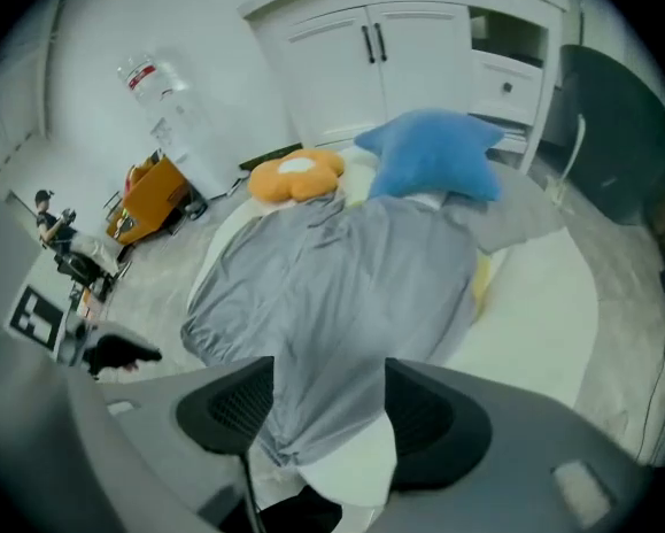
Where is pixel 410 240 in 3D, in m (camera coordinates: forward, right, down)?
(0.245, 0.115, -0.039)

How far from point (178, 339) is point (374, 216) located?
0.967 m

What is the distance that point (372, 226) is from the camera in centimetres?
27.0

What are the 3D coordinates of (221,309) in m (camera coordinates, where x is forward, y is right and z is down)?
(0.305, -0.223, 0.085)

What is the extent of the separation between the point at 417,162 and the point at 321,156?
0.325 metres

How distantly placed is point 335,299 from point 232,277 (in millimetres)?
238

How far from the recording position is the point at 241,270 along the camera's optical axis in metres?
0.335

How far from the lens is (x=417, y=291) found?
0.212 metres

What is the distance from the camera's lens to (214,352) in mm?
270

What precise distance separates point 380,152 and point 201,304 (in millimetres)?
522

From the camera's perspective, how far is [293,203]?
17.93 inches

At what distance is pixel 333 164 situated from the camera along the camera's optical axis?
1.613ft

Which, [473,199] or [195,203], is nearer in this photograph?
[473,199]

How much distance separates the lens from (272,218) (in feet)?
1.361

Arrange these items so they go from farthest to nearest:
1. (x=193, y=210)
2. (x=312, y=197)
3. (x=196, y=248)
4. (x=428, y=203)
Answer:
(x=193, y=210) → (x=196, y=248) → (x=312, y=197) → (x=428, y=203)

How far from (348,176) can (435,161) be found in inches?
10.47

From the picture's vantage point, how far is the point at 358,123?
0.533 meters

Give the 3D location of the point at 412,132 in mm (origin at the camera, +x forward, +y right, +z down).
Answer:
(282, 159, -265)

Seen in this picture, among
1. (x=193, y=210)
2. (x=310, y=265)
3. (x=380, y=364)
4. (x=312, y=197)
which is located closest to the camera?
(x=380, y=364)

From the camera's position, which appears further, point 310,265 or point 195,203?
point 195,203

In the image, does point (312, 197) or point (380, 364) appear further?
point (312, 197)

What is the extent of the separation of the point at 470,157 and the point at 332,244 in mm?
299

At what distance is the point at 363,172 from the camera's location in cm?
47.6
